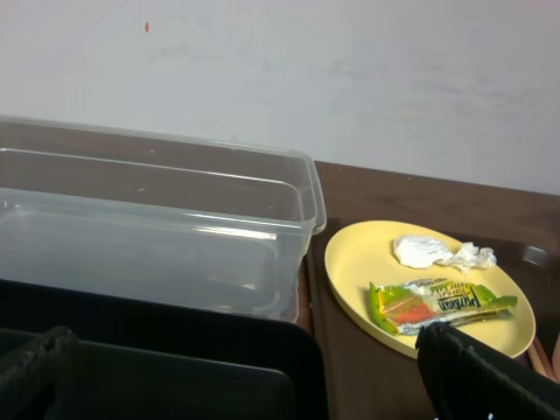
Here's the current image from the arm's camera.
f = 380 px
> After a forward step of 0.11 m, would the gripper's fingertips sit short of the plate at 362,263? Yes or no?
yes
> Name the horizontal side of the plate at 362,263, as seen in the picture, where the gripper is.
left
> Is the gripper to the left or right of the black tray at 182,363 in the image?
right
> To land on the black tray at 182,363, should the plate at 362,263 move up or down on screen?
down
